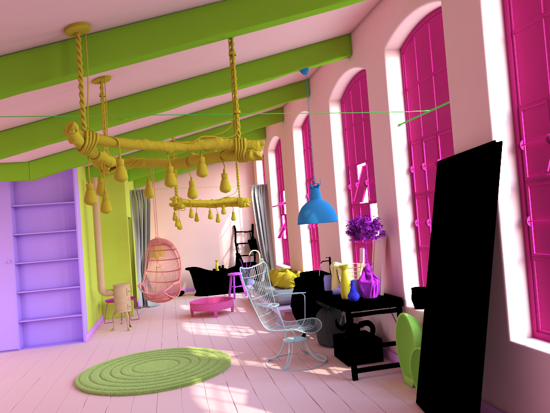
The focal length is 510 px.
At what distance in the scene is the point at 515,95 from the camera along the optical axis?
3.91m

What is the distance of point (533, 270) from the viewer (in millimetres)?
3864

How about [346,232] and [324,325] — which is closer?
[346,232]

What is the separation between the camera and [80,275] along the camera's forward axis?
8481 millimetres

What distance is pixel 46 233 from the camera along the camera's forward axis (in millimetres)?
8617

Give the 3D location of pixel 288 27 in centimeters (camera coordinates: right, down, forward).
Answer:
(15, -194, 553)

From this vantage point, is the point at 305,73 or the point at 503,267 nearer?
the point at 503,267

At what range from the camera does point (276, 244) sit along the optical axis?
40.8ft

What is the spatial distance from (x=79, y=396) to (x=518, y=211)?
15.8 feet

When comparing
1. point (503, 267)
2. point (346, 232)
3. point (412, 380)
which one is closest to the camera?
point (503, 267)

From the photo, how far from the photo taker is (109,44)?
13.2 feet

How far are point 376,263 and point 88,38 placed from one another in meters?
3.96

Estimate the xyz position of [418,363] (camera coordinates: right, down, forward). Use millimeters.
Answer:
(1393, 1520, 4900)

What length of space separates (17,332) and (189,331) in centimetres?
274

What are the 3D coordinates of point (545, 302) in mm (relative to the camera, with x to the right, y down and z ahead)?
(2021, 719, 3773)

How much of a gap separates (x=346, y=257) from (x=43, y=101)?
460 centimetres

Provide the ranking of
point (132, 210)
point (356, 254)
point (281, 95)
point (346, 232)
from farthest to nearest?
point (132, 210)
point (281, 95)
point (356, 254)
point (346, 232)

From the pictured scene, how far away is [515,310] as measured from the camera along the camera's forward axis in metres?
3.88

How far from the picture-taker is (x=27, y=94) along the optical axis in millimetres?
4854

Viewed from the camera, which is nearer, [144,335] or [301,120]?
[144,335]

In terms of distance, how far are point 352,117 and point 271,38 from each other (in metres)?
2.11

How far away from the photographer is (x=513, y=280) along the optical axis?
3.89 meters

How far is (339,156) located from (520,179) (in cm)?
392
